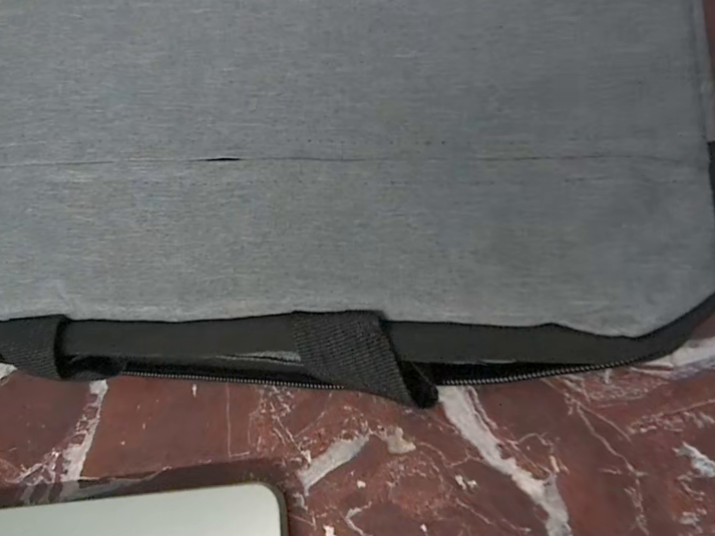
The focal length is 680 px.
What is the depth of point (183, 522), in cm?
27.6
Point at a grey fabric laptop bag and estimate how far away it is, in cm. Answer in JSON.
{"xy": [298, 121], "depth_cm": 28.6}
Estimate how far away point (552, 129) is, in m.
0.255
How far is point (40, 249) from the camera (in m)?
0.304
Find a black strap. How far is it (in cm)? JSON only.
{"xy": [344, 347], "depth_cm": 24.6}
